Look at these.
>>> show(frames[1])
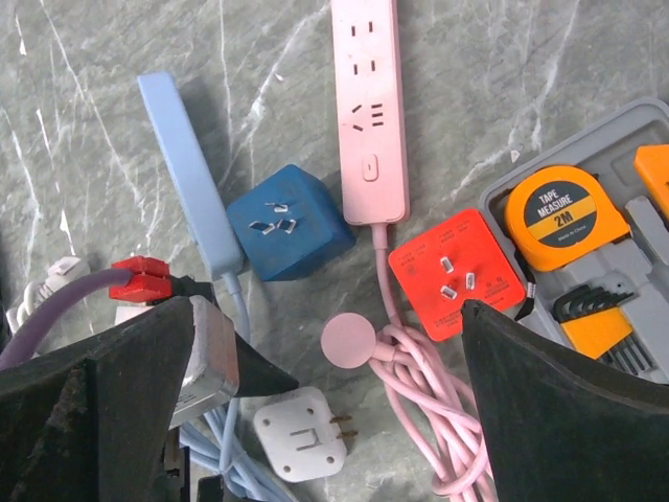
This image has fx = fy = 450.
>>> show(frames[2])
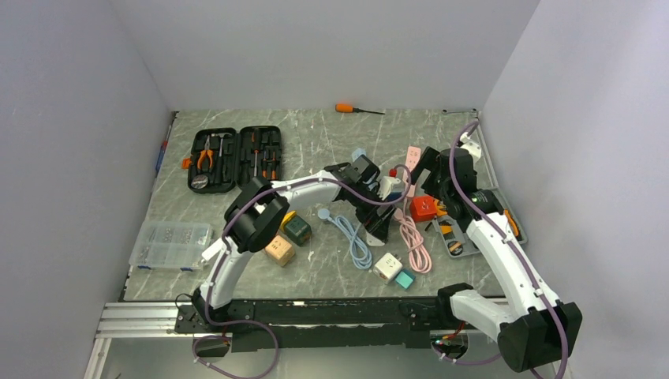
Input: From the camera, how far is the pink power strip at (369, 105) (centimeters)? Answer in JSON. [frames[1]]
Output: {"result_cm": 31.3}
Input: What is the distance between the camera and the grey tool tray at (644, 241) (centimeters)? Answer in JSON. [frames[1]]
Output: {"result_cm": 26.6}
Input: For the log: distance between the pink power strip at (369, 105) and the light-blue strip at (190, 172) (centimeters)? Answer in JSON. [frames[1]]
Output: {"result_cm": 14.4}
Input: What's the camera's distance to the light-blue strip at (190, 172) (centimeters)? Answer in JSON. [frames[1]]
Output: {"result_cm": 34.6}
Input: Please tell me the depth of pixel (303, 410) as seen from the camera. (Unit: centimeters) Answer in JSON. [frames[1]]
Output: {"result_cm": 33.7}
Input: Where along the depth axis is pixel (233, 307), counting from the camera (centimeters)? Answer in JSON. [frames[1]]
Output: {"result_cm": 37.8}
